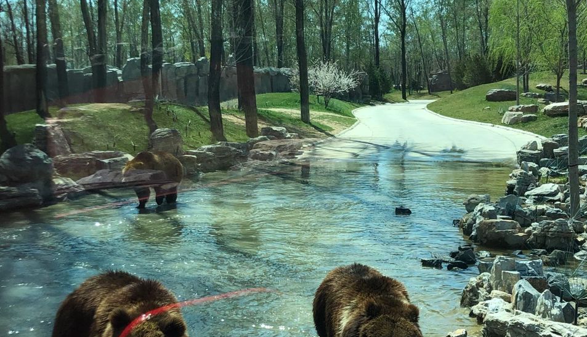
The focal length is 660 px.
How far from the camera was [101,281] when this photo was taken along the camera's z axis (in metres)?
4.69

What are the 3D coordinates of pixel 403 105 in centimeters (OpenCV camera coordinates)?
(1027, -588, 6084)

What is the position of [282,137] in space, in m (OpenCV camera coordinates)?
(-0.46, -1.31, 27.71)

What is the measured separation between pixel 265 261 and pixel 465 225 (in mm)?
3751

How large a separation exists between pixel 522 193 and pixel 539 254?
4.83 m

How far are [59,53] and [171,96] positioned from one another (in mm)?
12940

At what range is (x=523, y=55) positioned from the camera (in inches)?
1651

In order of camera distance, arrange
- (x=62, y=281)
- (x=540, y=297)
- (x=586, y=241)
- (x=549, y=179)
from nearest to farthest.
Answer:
(x=540, y=297) < (x=62, y=281) < (x=586, y=241) < (x=549, y=179)

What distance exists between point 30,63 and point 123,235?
2263cm

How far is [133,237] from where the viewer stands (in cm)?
1081

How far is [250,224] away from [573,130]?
5675 millimetres

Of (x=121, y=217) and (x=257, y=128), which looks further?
(x=257, y=128)

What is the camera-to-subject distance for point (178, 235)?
10.9m

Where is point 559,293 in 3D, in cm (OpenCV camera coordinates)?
(287, 135, 701)

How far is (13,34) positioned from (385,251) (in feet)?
73.5

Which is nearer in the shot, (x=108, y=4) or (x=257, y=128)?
(x=257, y=128)

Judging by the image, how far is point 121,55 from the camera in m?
52.3

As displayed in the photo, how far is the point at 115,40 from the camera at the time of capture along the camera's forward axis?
59925mm

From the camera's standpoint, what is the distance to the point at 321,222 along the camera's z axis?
11995mm

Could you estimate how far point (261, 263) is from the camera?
29.7ft

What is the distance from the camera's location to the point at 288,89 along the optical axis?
56.9m

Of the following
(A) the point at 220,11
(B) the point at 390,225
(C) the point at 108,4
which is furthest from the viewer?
(C) the point at 108,4

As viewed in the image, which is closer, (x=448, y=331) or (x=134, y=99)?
(x=448, y=331)
